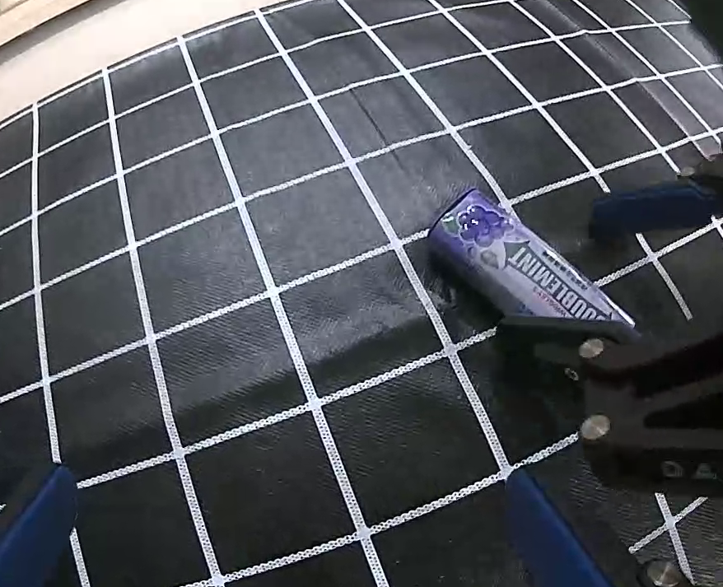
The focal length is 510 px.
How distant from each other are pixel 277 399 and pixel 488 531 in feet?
0.280

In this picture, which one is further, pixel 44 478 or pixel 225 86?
pixel 225 86

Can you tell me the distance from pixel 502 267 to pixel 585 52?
18.0 centimetres

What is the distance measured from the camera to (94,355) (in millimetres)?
180

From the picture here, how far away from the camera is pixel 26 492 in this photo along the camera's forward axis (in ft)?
0.257

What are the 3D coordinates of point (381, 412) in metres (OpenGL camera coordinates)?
(0.007, -0.040, -0.168)

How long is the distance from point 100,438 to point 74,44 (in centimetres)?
127.7

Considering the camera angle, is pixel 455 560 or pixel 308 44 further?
pixel 308 44

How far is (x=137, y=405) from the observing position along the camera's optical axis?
0.171 meters

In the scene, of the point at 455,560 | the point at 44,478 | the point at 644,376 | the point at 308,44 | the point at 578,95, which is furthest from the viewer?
the point at 308,44

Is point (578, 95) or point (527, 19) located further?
point (527, 19)

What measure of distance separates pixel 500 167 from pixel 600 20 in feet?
0.559

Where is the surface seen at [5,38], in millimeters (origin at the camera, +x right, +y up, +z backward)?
(-955, 741, -1016)

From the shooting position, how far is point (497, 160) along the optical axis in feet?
0.709

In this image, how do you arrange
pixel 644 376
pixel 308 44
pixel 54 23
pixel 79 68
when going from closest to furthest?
pixel 644 376 < pixel 308 44 < pixel 79 68 < pixel 54 23

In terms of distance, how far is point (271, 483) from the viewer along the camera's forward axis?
15.8 cm

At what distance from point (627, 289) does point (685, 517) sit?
0.092 m

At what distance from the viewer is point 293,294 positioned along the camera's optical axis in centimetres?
18.9

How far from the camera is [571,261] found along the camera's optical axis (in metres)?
0.192

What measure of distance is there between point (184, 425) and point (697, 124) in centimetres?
30.0

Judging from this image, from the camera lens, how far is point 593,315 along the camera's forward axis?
0.160 m

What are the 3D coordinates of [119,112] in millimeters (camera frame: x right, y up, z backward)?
(-131, 103, -246)

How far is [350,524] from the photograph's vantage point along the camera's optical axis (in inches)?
5.96
